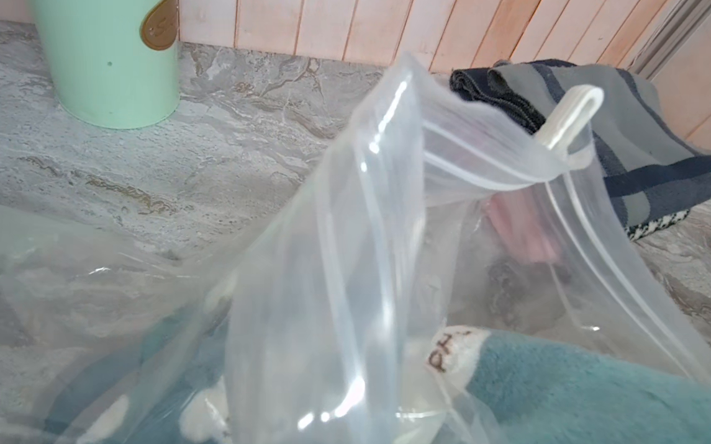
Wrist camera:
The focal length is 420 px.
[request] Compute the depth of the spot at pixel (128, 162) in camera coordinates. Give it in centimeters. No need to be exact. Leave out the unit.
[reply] 35
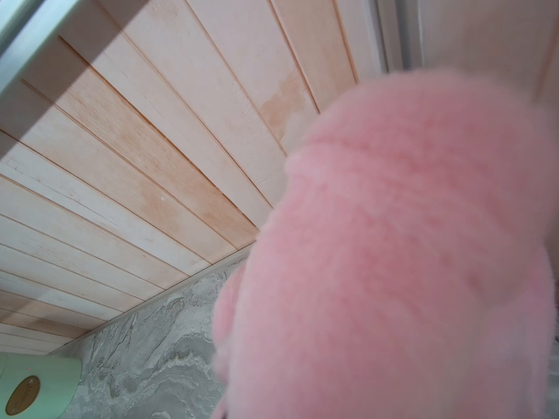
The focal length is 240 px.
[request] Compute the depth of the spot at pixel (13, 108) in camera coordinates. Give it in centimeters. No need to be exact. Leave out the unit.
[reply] 25
